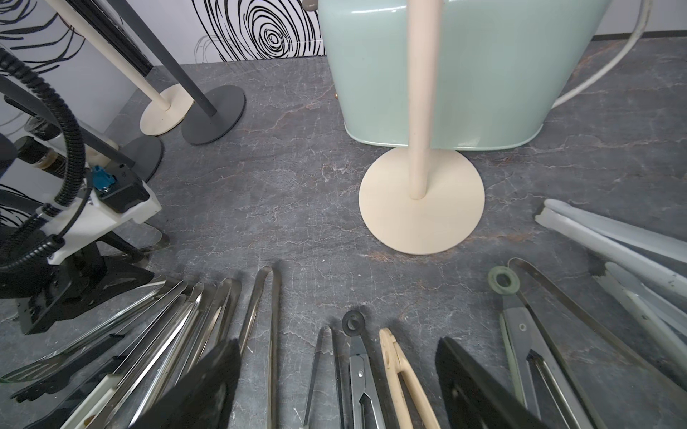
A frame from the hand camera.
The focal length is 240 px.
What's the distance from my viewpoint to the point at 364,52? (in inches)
Approximately 8.5 inches.
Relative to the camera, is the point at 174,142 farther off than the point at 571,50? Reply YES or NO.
YES.
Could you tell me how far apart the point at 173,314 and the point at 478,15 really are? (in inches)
Approximately 16.5 inches.
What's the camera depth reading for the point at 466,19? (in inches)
Approximately 6.9 inches.
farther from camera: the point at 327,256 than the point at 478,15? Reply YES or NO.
YES.
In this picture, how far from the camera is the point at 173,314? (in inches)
Approximately 12.0 inches.
